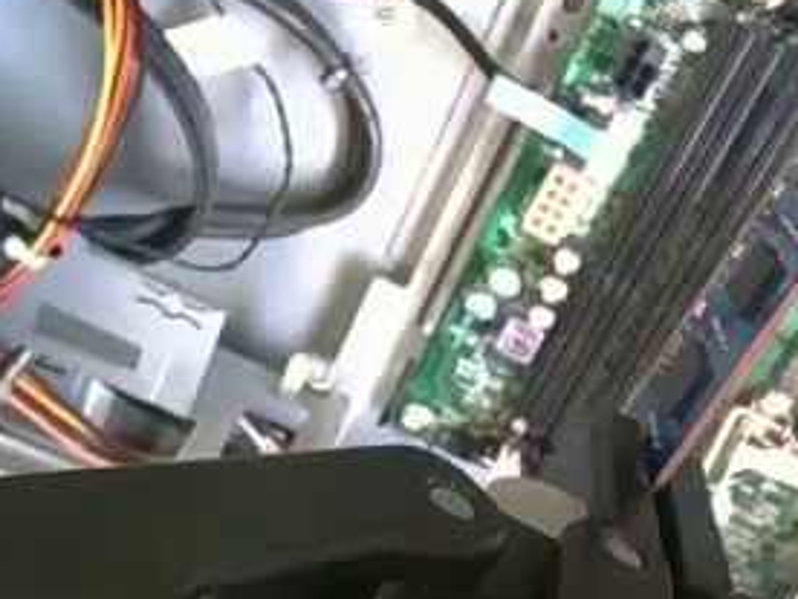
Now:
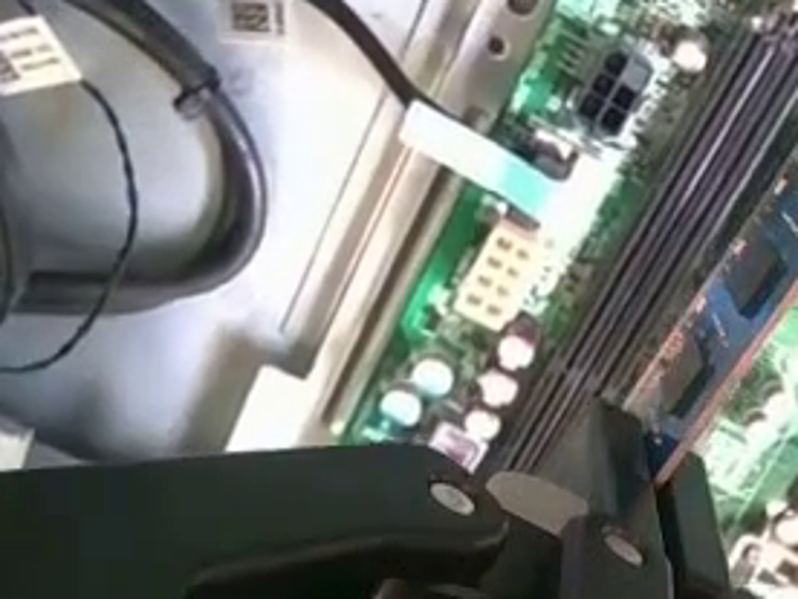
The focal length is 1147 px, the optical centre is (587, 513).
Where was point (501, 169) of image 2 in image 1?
[559, 122]
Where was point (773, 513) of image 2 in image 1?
[758, 390]
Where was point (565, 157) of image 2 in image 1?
[604, 115]
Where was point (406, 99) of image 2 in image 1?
[490, 73]
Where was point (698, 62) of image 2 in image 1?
[700, 46]
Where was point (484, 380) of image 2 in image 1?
[543, 284]
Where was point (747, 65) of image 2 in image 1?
[735, 48]
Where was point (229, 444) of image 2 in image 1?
[349, 338]
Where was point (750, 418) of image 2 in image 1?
hidden
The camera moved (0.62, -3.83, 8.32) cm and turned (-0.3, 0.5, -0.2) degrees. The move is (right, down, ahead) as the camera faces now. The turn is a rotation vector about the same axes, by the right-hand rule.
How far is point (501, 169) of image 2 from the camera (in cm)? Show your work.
In image 1: (559, 122)
Lens distortion: small
Without the rotation = (559, 122) rotated by (0.3, -0.5, 0.2) degrees = (550, 115)
Parallax in y = 115 - 169 = -54 px
Pixels from centre = 115 - 513 = -398 px
Depth = (focal length * move down - pixels from centre * move ahead) / parallax = (1147 * (-3.83) - (-398) * 8.32) / (-54) = (-4393.01 - (-3311.36)) / (-54) = -1081.65 / (-54) = 20.0 cm
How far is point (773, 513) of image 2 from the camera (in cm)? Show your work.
In image 1: (758, 390)
Lens distortion: small
Without the rotation = (758, 390) rotated by (0.3, -0.5, 0.2) degrees = (748, 385)
Parallax in y = 385 - 513 = -128 px
Pixels from centre = 385 - 513 = -128 px
Depth = (focal length * move down - pixels from centre * move ahead) / parallax = (1147 * (-3.83) - (-128) * 8.32) / (-128) = (-4393.01 - (-1064.96)) / (-128) = -3328.05 / (-128) = 26.0 cm
